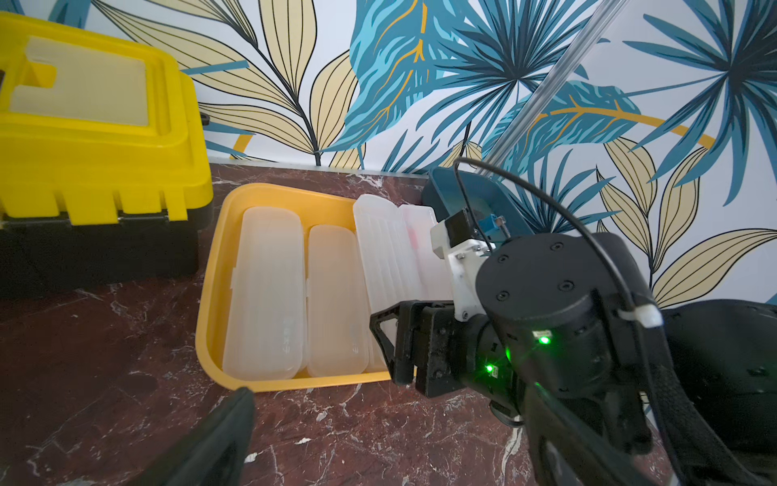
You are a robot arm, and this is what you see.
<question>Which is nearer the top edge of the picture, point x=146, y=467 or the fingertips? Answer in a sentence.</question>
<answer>The fingertips are closer to the top edge than point x=146, y=467.</answer>
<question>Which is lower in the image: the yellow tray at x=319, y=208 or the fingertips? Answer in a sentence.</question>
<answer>In the image, the fingertips appear lower than the yellow tray at x=319, y=208.</answer>
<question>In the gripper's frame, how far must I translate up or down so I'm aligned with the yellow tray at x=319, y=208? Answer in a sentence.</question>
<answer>The gripper should go 2.3 inches down.</answer>
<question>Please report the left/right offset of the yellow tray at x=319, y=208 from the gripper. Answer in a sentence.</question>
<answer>It's 4.1 inches to the left.</answer>
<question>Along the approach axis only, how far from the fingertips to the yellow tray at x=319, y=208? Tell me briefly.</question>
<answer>About 13.0 inches, forward only.</answer>
